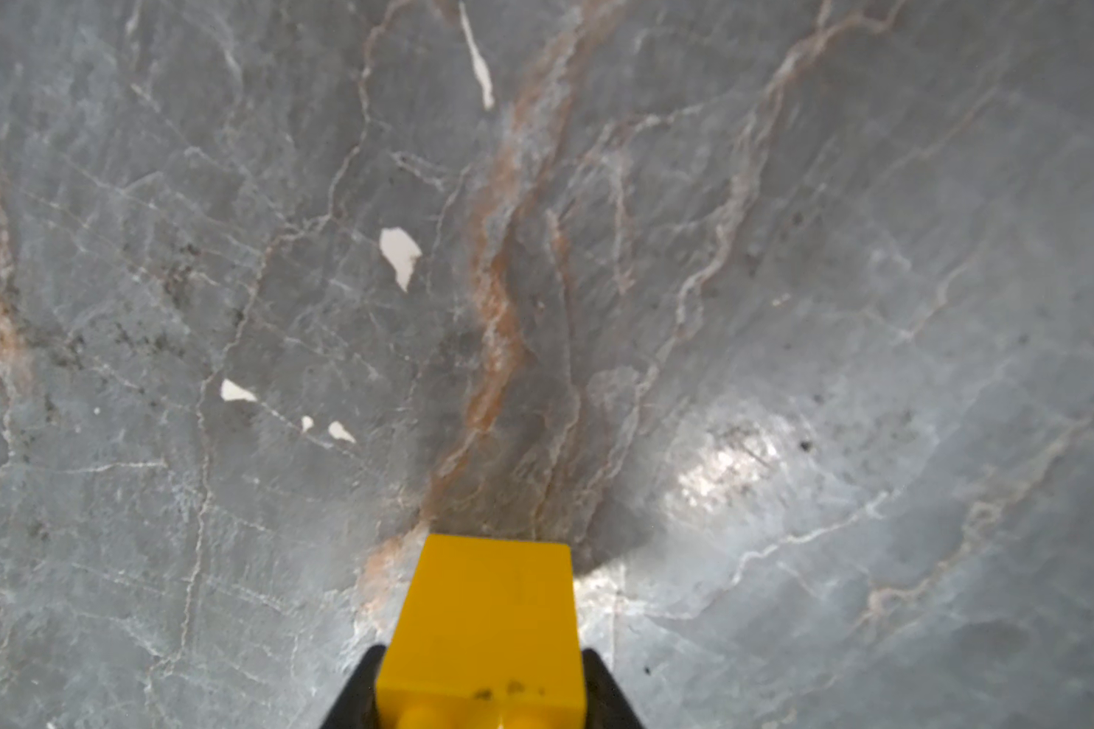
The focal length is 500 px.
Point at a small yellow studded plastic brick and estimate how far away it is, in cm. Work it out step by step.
Position in the image: (481, 695)
Opposite edges: (377, 682), (583, 682)
Size in pixels = 583 − 377 = 206 px
Real size ≈ 3.2 cm
Distance = focal length × real size ÷ size in pixels = 500 × 3.2 ÷ 206 = 7.8 cm
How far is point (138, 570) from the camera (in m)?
0.13
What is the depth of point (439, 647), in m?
0.08
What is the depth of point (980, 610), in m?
0.10
